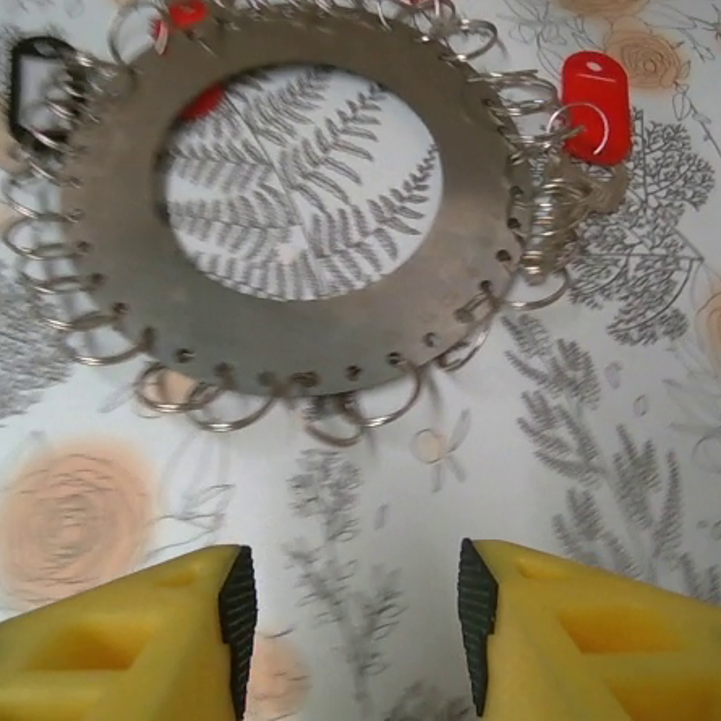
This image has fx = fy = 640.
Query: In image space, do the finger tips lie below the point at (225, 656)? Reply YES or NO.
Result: NO
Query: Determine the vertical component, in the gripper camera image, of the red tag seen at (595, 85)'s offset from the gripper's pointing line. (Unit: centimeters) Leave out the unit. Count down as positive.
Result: -5.8
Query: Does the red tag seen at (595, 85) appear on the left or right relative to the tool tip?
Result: right
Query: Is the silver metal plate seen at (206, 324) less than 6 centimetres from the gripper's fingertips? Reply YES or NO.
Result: NO
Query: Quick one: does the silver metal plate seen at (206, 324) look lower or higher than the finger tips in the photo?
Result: higher
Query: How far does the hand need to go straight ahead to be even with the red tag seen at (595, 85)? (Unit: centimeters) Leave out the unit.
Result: 15.0
